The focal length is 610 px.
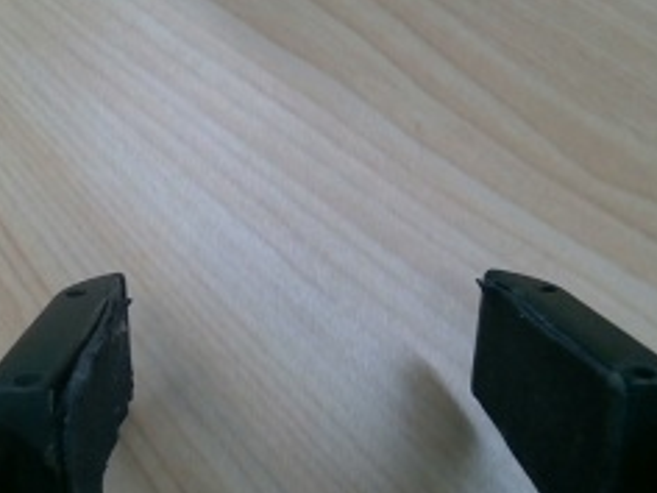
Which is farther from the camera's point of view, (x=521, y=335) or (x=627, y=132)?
(x=627, y=132)

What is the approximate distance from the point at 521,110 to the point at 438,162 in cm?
2.8

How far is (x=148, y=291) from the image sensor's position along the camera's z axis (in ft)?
0.383

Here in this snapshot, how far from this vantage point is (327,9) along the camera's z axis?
0.162m

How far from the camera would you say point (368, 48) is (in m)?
0.157

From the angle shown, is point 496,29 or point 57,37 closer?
point 57,37

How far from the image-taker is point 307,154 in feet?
0.455

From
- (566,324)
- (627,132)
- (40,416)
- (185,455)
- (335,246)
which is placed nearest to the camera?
(40,416)

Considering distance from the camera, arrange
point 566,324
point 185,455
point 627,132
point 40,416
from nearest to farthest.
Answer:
1. point 40,416
2. point 566,324
3. point 185,455
4. point 627,132

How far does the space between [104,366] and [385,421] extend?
5.7 cm

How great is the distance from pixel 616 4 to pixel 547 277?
0.302 ft

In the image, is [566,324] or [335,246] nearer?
[566,324]

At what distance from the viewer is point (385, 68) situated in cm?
15.5

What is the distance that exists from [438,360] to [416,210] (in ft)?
0.112

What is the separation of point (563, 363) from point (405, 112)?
87 millimetres

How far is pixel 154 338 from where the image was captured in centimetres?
11.2

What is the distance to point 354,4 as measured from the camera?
165 mm

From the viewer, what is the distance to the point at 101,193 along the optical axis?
0.411 ft

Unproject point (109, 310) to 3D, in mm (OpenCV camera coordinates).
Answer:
(-30, 9, 80)

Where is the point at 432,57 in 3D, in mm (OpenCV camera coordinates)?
(26, -48, 159)

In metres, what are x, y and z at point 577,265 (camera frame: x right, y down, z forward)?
(0.052, 0.004, 0.136)

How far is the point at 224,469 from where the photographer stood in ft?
0.339

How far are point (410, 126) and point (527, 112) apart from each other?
0.099ft
